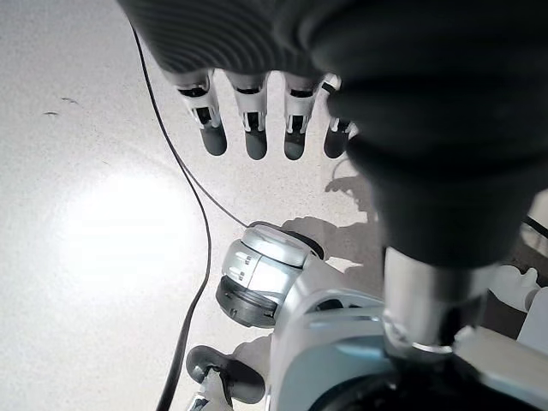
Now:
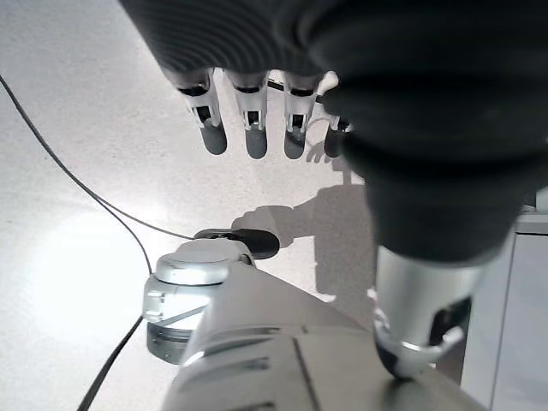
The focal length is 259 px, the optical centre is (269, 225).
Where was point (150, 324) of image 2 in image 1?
[228, 280]
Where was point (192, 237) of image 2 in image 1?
[247, 225]
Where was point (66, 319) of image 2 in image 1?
[120, 260]
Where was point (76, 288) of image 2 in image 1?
[138, 236]
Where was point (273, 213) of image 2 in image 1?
[323, 226]
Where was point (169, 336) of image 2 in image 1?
[240, 295]
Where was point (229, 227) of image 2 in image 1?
[281, 226]
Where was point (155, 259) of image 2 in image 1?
[211, 233]
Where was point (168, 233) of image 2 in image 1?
[229, 215]
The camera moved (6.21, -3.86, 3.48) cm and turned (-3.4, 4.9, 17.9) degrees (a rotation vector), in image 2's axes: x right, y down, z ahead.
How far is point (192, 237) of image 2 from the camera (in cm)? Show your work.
In image 1: (247, 225)
Lens distortion: small
With the camera's turn undone = (247, 225) rotated by (3.4, -4.9, -17.9) degrees = (223, 220)
Disparity in x = 223 - 192 = 31 px
Pixels from centre = 223 - 269 = -46 px
Depth = (focal length * move right - pixels from centre * move ahead) / disparity = (259 * 6.21 - (-46) * 3.48) / 31 = (1608.39 - (-160.08)) / 31 = 1768.47 / 31 = 57.0 cm
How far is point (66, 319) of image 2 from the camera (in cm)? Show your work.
In image 1: (120, 260)
Lens distortion: small
With the camera's turn undone = (120, 260) rotated by (3.4, -4.9, -17.9) degrees = (108, 295)
Disparity in x = 108 - 66 = 42 px
Pixels from centre = 108 - 269 = -161 px
Depth = (focal length * move right - pixels from centre * move ahead) / disparity = (259 * 6.21 - (-161) * 3.48) / 42 = (1608.39 - (-560.28)) / 42 = 2168.67 / 42 = 51.6 cm
